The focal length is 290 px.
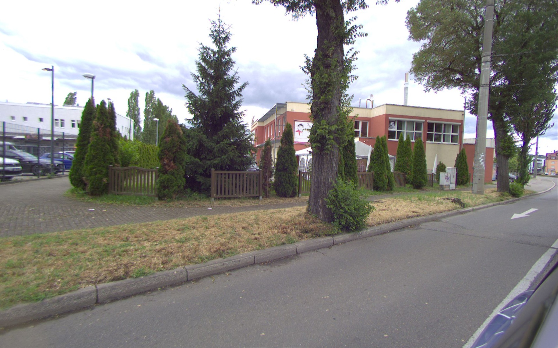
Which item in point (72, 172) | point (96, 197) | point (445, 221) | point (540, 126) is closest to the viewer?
point (445, 221)

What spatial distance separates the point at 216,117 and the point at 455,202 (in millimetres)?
10187

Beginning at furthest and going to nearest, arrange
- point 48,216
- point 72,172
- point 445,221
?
point 72,172 → point 445,221 → point 48,216

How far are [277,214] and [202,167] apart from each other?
4665mm

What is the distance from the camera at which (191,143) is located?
426 inches

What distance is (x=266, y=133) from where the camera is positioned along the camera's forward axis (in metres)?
38.7

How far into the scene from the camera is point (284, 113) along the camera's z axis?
2727 centimetres

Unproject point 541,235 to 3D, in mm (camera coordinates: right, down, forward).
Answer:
(6525, 1530, 7076)

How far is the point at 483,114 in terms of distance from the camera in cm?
1584

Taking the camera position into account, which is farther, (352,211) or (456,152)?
(456,152)

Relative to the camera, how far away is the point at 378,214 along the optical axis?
806 centimetres

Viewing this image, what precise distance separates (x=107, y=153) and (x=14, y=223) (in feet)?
14.3

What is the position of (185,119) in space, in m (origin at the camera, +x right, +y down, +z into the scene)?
(-3.89, -2.15, 12.56)

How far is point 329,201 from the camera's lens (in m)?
6.44

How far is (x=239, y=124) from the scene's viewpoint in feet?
36.4

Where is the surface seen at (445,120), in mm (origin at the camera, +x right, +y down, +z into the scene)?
(16296, -4654, 27594)

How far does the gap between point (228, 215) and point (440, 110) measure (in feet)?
89.7

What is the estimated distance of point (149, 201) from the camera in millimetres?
9269

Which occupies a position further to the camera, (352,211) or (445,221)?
(445,221)

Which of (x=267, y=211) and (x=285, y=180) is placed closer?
(x=267, y=211)

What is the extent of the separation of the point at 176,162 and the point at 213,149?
1866mm

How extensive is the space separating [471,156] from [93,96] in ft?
104

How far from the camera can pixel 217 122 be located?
1209 cm
